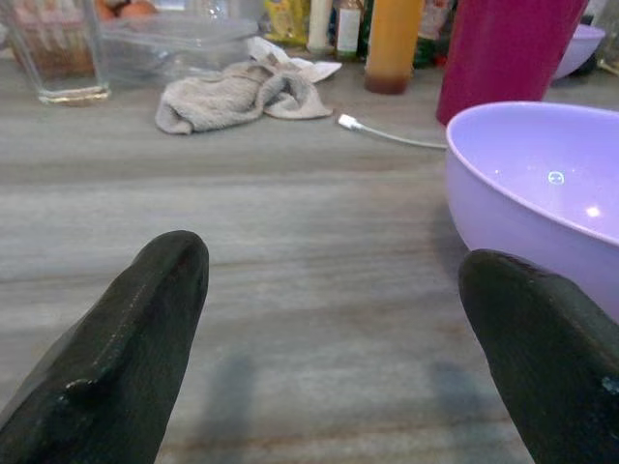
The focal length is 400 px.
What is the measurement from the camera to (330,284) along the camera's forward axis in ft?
0.59

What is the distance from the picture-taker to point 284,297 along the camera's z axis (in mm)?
172

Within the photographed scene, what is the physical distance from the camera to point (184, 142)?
0.974ft

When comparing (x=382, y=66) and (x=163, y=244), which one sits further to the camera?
(x=382, y=66)

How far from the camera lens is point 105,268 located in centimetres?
18.0

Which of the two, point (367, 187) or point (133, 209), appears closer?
point (133, 209)

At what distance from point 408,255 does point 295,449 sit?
11.3 cm

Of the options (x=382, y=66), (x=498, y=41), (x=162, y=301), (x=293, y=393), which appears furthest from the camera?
(x=382, y=66)

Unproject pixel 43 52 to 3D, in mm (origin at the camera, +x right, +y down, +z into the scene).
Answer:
(-228, -150, 326)

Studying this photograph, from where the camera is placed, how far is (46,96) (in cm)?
34.3

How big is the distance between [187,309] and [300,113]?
0.966 ft

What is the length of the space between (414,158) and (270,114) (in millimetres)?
139

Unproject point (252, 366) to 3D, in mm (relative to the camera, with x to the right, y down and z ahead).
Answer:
(-22, 50, 143)

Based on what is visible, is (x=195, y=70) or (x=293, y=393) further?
(x=195, y=70)

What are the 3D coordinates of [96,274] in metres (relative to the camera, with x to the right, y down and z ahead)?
(-0.099, 0.020, 0.177)

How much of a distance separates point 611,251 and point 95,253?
208 millimetres

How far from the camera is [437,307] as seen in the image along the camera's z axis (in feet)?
0.56

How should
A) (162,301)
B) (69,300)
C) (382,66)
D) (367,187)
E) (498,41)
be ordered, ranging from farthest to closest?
(382,66) > (498,41) > (367,187) > (69,300) > (162,301)

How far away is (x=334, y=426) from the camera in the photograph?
0.13 meters

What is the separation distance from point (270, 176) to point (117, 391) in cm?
21.3

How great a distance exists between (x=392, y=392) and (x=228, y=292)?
0.08 meters

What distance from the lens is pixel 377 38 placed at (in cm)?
40.2

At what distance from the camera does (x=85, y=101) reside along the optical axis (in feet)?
1.16
